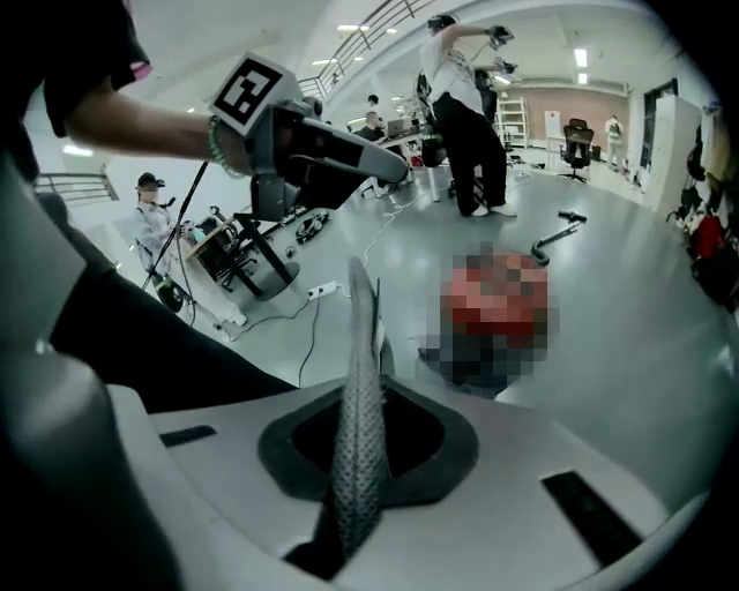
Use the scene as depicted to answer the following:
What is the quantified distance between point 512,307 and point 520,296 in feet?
0.111

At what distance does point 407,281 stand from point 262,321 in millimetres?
1175

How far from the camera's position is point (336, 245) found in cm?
179.5

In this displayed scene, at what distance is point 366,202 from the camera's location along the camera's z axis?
8.472 feet

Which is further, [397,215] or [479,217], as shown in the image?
[397,215]

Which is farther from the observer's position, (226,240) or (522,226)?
(226,240)

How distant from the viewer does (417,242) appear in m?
1.341

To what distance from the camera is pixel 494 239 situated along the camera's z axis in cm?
106.3

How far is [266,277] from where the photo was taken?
1.831 metres

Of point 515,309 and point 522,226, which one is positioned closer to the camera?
point 515,309

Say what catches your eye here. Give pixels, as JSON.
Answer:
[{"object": "dust bag", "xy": [358, 462]}]

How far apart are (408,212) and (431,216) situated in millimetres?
307

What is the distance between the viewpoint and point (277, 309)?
4.357 ft

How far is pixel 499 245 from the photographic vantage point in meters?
1.006

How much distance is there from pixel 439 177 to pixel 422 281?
2465 mm

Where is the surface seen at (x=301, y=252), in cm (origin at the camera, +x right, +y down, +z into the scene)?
(-81.8, -44.7, 198.7)

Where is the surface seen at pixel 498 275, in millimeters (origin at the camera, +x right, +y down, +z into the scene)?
(280, -31, 331)

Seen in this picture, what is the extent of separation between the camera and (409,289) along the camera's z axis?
102.5cm
